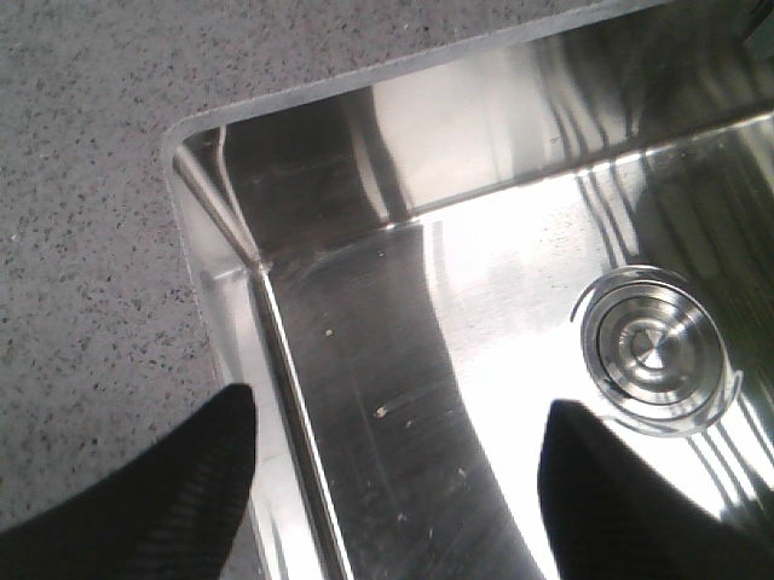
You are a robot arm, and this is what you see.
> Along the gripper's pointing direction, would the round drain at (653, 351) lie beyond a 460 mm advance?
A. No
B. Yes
A
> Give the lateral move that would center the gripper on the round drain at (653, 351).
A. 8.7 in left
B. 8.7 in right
B
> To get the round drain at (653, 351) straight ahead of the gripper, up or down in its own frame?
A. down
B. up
A
